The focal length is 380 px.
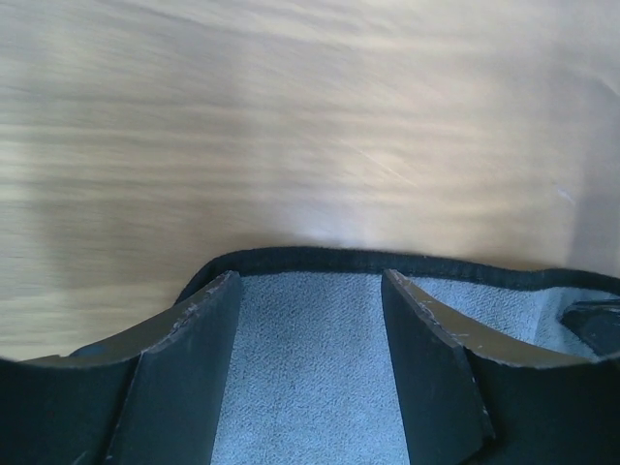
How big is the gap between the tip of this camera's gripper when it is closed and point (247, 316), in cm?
3.1

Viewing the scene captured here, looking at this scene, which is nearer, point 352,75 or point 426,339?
point 426,339

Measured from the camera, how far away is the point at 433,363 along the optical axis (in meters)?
0.09

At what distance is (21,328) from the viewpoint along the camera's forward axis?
0.13 m

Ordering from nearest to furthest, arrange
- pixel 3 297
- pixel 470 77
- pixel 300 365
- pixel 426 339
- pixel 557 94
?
pixel 426 339 < pixel 3 297 < pixel 300 365 < pixel 470 77 < pixel 557 94

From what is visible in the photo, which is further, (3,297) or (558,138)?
(558,138)

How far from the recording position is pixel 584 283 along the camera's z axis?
21.6cm

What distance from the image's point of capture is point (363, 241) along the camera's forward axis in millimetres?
173

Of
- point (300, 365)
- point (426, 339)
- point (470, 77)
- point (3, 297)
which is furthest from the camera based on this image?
point (470, 77)

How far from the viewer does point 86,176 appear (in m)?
0.13

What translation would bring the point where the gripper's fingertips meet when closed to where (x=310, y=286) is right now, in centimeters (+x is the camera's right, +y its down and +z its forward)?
(0.1, 0.6, 1.2)

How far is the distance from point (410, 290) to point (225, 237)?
7.5 centimetres

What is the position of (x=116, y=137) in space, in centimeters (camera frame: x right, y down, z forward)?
(-7.1, -3.4, 13.5)

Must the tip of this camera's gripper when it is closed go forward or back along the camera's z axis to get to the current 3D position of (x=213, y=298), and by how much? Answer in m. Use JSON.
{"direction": "back", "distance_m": 0.037}

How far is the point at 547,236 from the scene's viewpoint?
21.4 cm

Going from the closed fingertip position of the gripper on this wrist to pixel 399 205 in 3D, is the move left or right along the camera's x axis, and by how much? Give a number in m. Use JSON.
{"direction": "right", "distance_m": 0.043}

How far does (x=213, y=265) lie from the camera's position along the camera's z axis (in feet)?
0.49

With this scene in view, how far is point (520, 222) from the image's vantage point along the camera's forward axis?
0.675 feet

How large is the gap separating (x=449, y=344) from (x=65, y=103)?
0.14m

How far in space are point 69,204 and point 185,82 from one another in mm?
61

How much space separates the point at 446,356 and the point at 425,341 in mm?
15

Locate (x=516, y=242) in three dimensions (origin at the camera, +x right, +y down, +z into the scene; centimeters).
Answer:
(11.3, 0.7, 20.6)

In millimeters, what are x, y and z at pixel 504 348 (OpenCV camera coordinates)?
(38, 23, 73)

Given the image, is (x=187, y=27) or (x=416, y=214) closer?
(x=187, y=27)

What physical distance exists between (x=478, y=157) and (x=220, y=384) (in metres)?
0.16

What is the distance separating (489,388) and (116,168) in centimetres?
13.4

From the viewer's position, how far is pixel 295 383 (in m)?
0.16
